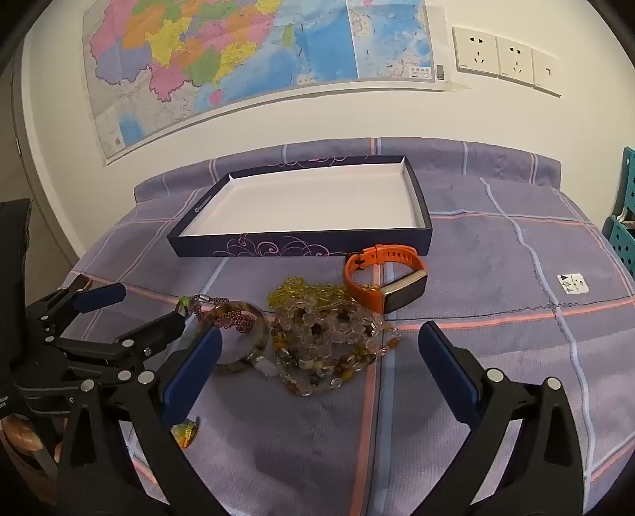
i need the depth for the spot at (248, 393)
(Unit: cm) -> About 14.2 cm.
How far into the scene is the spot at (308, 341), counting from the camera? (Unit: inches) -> It's roughly 6.3 in from the lens.
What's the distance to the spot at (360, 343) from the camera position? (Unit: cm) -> Maybe 15.4 cm.
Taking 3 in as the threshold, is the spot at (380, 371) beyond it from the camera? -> Yes
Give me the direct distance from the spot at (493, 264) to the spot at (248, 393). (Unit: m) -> Roughly 0.234 m in a straight line.
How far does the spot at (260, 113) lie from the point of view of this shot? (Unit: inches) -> It's roughly 16.0 in from the lens.
